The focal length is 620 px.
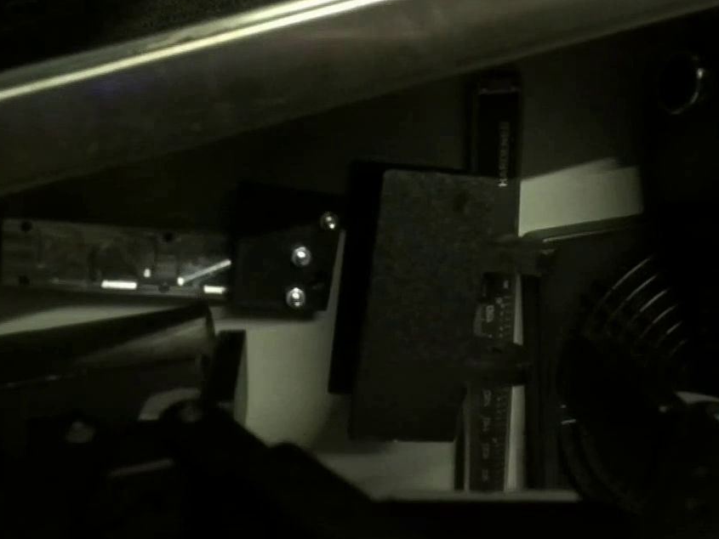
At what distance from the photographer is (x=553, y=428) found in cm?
21.8

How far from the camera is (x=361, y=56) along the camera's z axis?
0.382ft

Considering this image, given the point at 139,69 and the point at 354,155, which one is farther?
the point at 354,155

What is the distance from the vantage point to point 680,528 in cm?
8.5

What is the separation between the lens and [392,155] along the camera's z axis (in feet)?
0.64

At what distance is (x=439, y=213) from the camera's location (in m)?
0.17

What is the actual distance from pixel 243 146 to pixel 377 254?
5.5cm

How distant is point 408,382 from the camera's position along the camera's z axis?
0.578ft

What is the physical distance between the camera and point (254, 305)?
184 mm

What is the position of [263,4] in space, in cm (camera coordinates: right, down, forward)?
(-1.8, -5.0, 11.6)

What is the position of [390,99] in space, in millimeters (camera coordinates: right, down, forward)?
(9, -52, 191)

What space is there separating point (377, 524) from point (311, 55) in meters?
0.08

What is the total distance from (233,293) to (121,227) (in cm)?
3.8

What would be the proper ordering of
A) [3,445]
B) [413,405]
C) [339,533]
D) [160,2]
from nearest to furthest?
1. [339,533]
2. [3,445]
3. [413,405]
4. [160,2]

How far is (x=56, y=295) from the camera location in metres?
0.18

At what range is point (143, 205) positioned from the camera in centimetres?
18.2

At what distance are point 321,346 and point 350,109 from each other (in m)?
0.08

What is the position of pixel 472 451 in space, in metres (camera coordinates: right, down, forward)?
(0.038, 0.062, 0.219)

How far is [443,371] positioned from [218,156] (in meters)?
0.09

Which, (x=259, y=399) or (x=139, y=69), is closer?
(x=139, y=69)

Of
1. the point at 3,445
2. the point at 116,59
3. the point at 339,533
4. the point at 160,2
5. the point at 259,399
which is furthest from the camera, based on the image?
the point at 160,2

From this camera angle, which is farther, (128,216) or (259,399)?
(259,399)

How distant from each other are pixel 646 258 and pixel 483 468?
8.8cm
